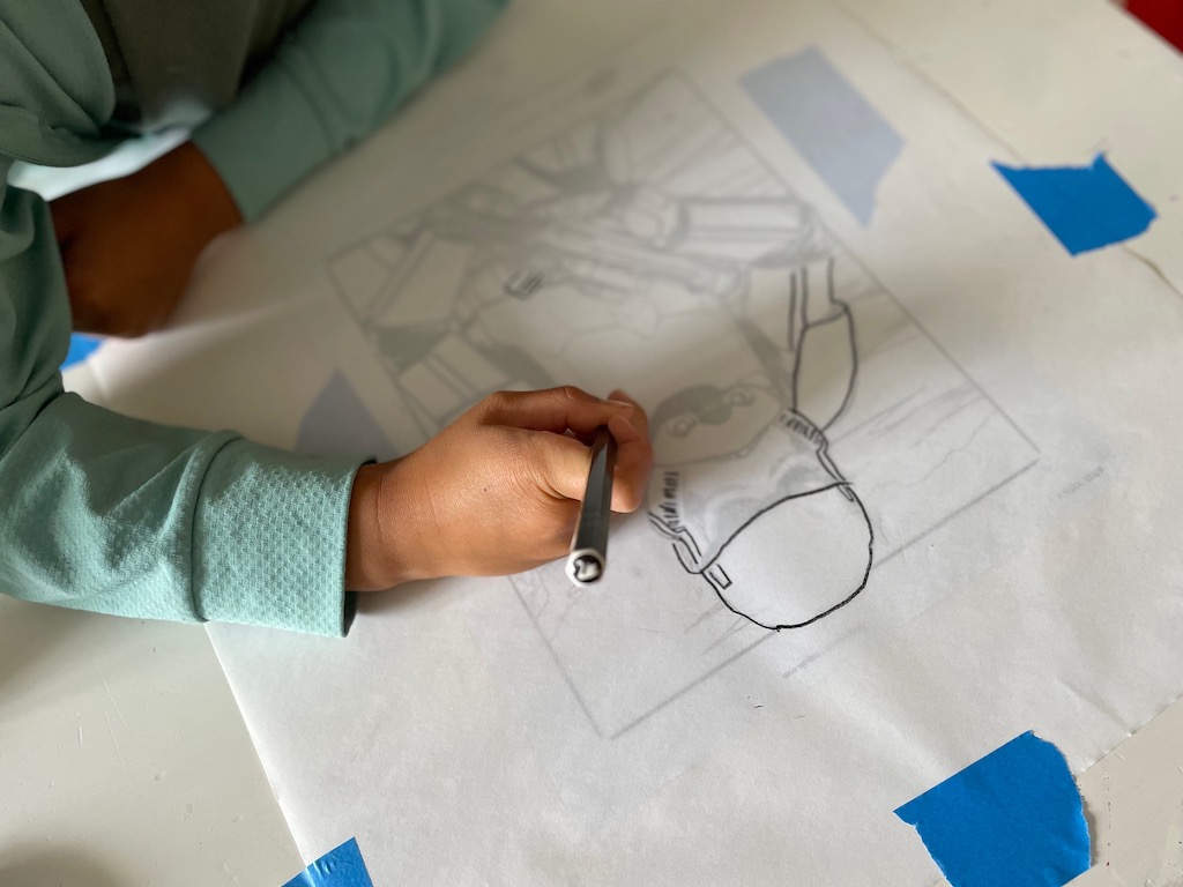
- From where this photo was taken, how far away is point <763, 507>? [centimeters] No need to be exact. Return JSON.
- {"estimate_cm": 45}
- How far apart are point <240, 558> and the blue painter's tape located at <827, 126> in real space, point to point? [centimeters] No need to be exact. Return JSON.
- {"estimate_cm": 30}
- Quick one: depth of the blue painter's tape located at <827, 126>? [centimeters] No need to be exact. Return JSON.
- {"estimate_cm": 53}
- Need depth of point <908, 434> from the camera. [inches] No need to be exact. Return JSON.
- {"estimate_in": 18}
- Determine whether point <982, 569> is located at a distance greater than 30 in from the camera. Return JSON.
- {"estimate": false}
